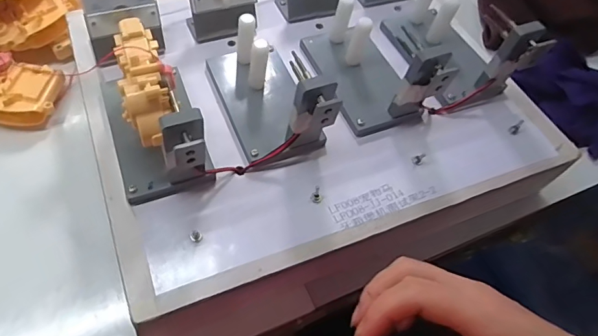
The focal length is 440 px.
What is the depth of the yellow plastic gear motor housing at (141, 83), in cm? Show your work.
Edges: (137, 17), (155, 147)
Real size ~ 9.6 cm
Size in the image = sqrt((155 - 137)**2 + (147 - 17)**2) = 131 px
Depth = focal length * real size / size in the image = 440 * 9.6 / 131 = 32.2 cm
